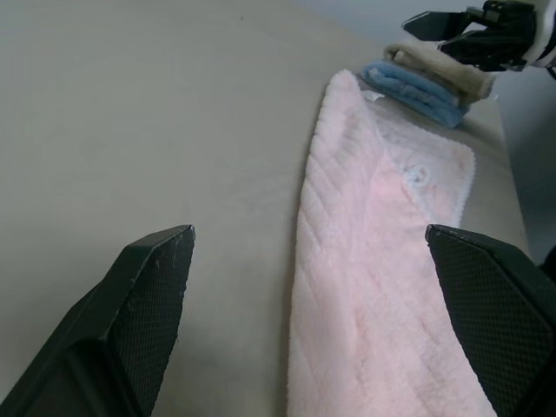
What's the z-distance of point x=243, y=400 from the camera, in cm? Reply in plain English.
Relative to the camera, point x=243, y=400 sits at a depth of 13.6 centimetres.

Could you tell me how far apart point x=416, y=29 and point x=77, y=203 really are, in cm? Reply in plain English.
Between point x=416, y=29 and point x=77, y=203, the distance is 38.6 centimetres.

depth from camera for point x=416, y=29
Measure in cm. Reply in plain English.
The distance from the camera to point x=416, y=29 is 38.1 centimetres.

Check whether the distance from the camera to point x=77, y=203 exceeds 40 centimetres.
No

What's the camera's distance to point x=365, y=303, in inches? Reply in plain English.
Measured from the camera, point x=365, y=303 is 7.5 inches away.

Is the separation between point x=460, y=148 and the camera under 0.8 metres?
Yes

